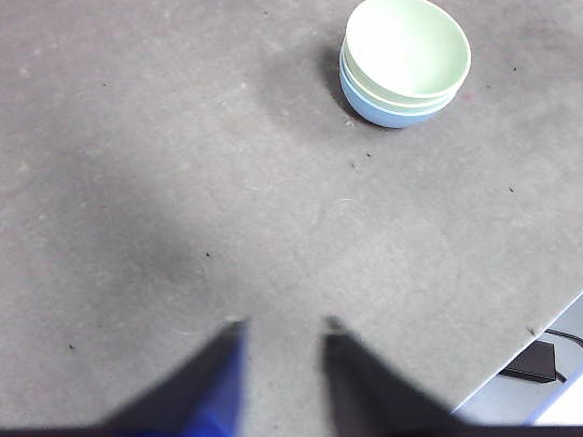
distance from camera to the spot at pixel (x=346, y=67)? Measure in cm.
55.9 cm

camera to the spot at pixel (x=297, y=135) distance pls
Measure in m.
0.575 m

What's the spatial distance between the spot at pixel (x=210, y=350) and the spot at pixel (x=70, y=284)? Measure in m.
0.406 m

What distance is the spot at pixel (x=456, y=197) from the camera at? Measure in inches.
22.1 in

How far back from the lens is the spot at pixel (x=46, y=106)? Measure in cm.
55.2 cm

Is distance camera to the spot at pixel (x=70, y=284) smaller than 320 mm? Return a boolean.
false

